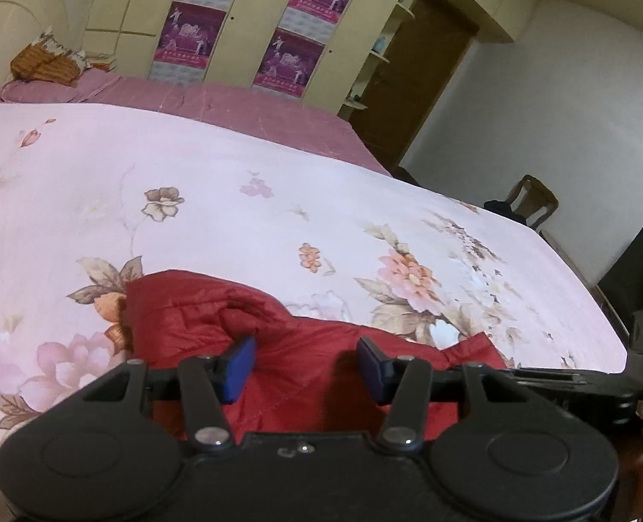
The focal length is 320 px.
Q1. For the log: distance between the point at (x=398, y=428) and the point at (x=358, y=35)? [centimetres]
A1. I get 258.4 centimetres.

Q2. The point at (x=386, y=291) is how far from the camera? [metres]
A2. Approximately 0.314 metres.

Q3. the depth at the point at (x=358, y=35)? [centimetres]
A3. That's 195.9 centimetres.

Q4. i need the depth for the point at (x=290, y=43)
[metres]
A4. That's 1.898 metres.

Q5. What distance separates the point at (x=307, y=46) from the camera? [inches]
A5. The camera is 76.5 inches from the point at (x=307, y=46).

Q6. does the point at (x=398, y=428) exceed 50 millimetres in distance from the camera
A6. Yes.

